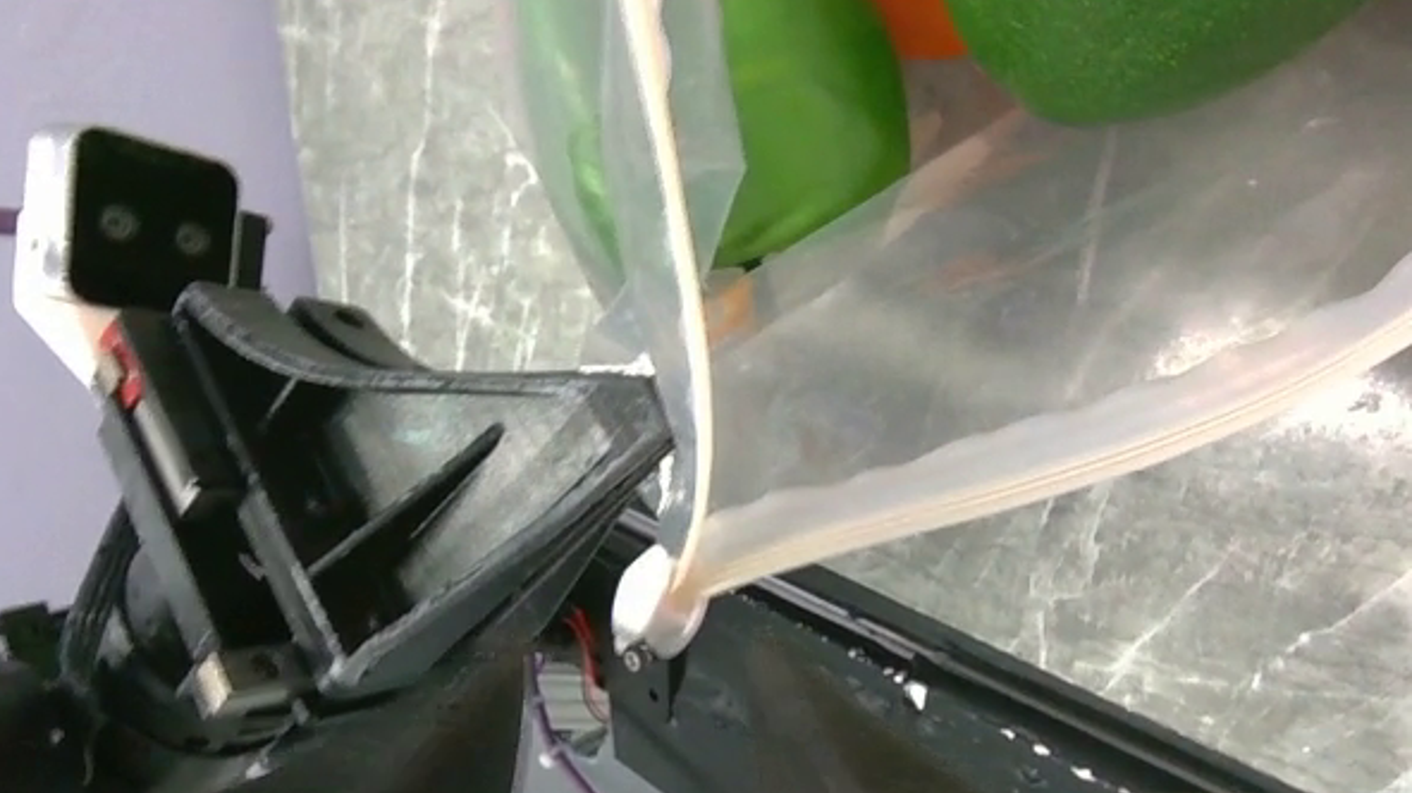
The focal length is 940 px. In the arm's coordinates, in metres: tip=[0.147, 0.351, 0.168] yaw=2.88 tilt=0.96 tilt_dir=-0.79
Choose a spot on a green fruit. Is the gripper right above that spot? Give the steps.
Green fruit: at (1090, 41)
Spot straight below the gripper: (1112, 444)
Offset right in the picture ≈ 0.018 m (as if seen from straight overhead; perspective puts the point's pixel left of the landing spot)
Offset up in the picture ≈ 0.088 m
Picture right, in the arm's axes = (cos(yaw), sin(yaw)) = (cos(2.88), sin(2.88)) = (-0.966, 0.259)
Picture up, in the arm's axes = (-sin(yaw), cos(yaw)) = (-0.259, -0.966)
Move = offset right · picture right + offset up · picture up = 0.018 · (-0.966, 0.259) + 0.088 · (-0.259, -0.966) = (-0.040, -0.080) m
New position = tip + move = (0.147, 0.351) + (-0.040, -0.080) = (0.107, 0.271) m
Length of the move = √((-0.040)² + (-0.080)²) = 0.089 m
Lined up (within 0.02 m)? 0.089 ≥ 0.02, so no
